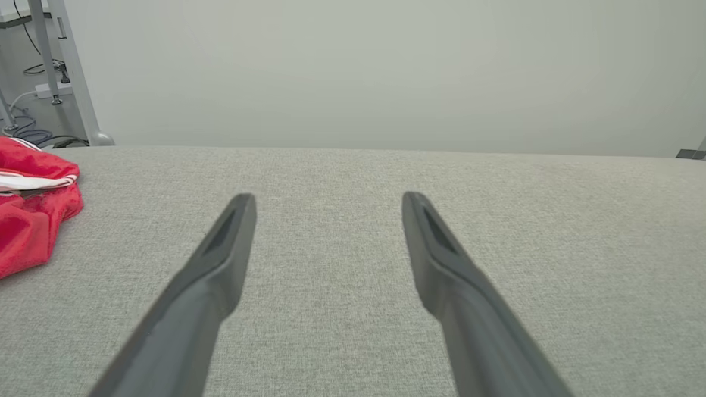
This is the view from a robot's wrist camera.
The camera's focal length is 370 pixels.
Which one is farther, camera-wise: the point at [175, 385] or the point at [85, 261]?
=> the point at [85, 261]
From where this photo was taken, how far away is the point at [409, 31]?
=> 59.6 cm
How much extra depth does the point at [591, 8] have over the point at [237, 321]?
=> 35.4 cm
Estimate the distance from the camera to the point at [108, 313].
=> 22.9 cm
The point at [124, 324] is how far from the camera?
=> 22.5 cm
